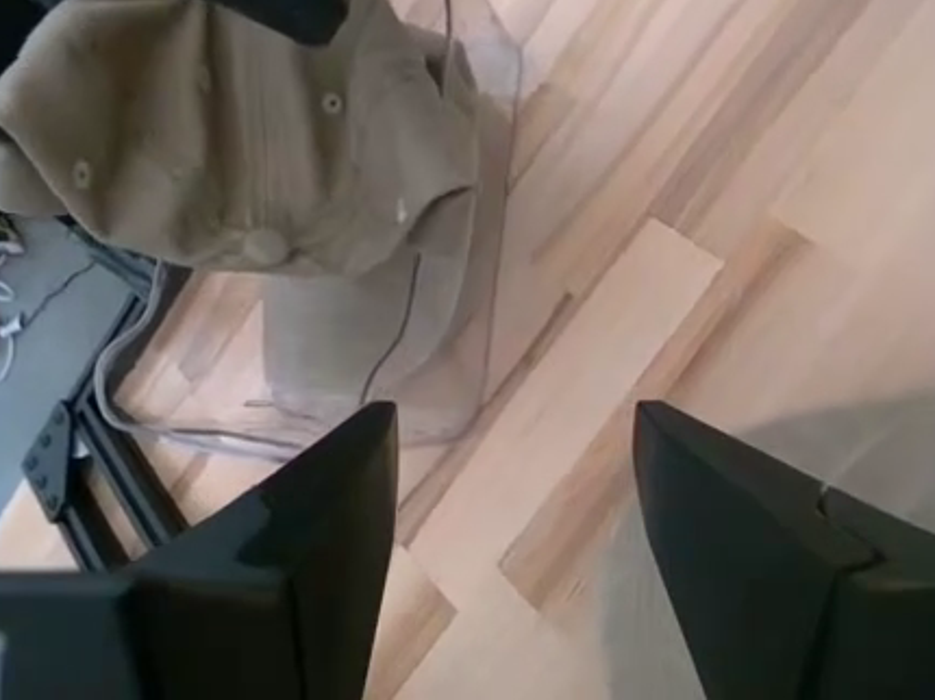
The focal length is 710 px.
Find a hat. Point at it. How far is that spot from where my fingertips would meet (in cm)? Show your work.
Where the fingertips would meet: pixel (521, 438), depth ≈ 11.0 cm
Hat: pixel (240, 148), depth ≈ 27.2 cm
Ahead = object depth − fingertip depth = 27.2 − 11.0 = 16.2 cm
Right of the fingertips ≈ -9.4 cm
Down from the fingertips ≈ -8.4 cm
Straight-line distance = √(ahead² + right² + down²) = √(16.2² + (-9.4)² + (-8.4)²) = 20.5 cm
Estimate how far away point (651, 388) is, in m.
0.31
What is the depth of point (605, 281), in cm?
32.7
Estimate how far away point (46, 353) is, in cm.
201.4
